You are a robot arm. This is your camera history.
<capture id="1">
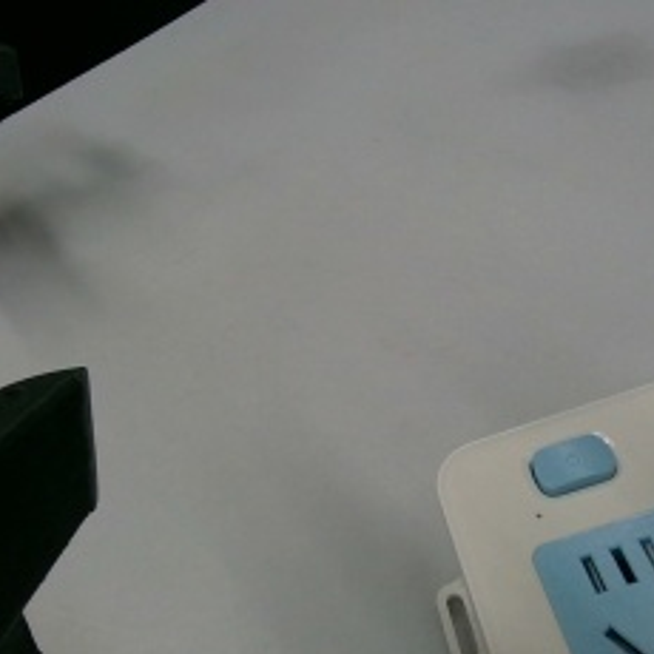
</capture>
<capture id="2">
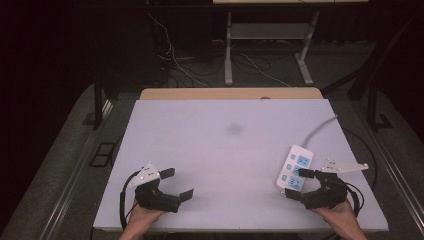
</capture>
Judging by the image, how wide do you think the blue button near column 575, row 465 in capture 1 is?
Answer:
0.4 inches
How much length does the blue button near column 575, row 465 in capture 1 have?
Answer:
0.7 inches
